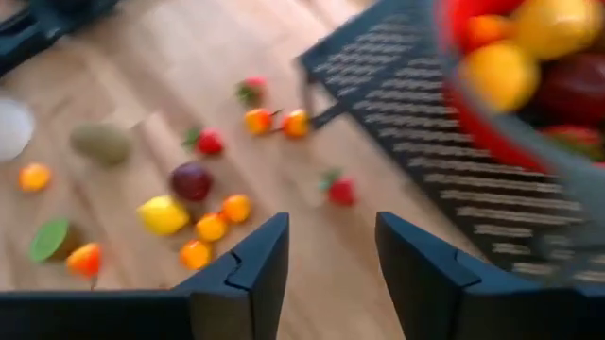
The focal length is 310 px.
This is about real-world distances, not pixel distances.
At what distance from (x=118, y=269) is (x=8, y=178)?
0.735ft

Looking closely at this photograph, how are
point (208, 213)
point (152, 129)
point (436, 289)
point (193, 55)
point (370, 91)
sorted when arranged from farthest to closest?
1. point (193, 55)
2. point (152, 129)
3. point (208, 213)
4. point (370, 91)
5. point (436, 289)

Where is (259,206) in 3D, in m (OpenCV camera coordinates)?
(-0.059, 0.043, 0.367)

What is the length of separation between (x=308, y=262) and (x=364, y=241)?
66 mm

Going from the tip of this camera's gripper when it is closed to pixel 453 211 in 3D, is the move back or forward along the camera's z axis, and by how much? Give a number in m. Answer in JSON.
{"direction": "forward", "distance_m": 0.102}

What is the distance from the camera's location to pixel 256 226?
1.181 ft

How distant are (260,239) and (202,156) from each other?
0.34m

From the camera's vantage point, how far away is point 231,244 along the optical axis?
35.6cm

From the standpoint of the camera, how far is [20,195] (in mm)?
406

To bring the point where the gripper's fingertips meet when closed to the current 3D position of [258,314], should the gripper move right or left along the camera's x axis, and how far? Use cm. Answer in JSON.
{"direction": "left", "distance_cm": 2.1}

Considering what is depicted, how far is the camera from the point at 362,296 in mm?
324

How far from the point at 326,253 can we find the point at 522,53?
25.2 centimetres

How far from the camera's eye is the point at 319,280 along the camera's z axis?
1.095 feet

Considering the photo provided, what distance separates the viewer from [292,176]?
37.6 cm

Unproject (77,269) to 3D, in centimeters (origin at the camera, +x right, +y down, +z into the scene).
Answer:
(-26.2, 11.2, 34.2)

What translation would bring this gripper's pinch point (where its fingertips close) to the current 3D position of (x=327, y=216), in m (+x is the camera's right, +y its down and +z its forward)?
(0.011, 0.035, 0.246)

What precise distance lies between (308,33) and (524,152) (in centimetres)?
36.6

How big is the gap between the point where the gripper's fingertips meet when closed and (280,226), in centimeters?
2.6

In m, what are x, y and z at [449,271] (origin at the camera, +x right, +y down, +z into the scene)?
(0.030, 0.021, 0.064)

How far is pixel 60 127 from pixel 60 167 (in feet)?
0.21

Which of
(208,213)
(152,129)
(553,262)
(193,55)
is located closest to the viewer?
(553,262)

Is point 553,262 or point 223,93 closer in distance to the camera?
point 553,262

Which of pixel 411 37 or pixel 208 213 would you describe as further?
pixel 208 213

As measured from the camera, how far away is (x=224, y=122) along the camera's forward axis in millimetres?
411

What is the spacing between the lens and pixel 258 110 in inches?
15.04

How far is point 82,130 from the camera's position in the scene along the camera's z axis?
37.2cm

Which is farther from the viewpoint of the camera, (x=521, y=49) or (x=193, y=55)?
(x=193, y=55)
